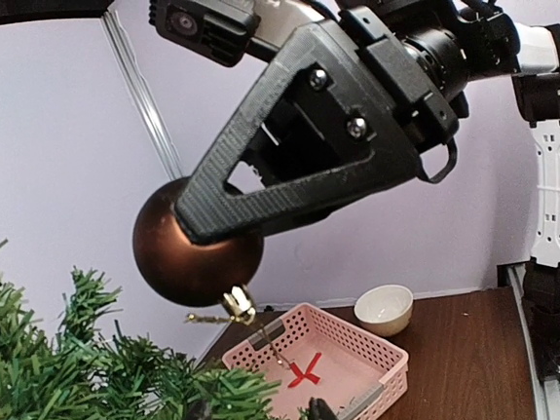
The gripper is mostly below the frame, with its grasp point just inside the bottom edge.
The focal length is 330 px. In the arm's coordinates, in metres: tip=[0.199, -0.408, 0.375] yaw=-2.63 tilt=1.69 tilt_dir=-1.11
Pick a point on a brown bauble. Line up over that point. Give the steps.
Brown bauble: pixel (188, 273)
Going straight down, the gripper lands: below the picture
Error right in the picture ≈ -0.004 m
Error up in the picture ≈ 0.019 m
Picture right, in the arm's axes = (cos(yaw), sin(yaw)) = (cos(-2.63), sin(-2.63)) = (-0.872, -0.490)
Picture up, in the arm's axes = (-sin(yaw), cos(yaw)) = (0.490, -0.872)
Move = error right * picture right + error up * picture up = -0.004 * (-0.872, -0.490) + 0.019 * (0.490, -0.872) = (0.013, -0.015) m
Goal = tip + move = (0.199, -0.408) + (0.013, -0.015) = (0.212, -0.423) m
Distance to move = sqrt(0.013^2 + (-0.015)^2) = 0.01985 m
Lined up before the move (within 0.02 m)? 0.01985 < 0.02, so yes
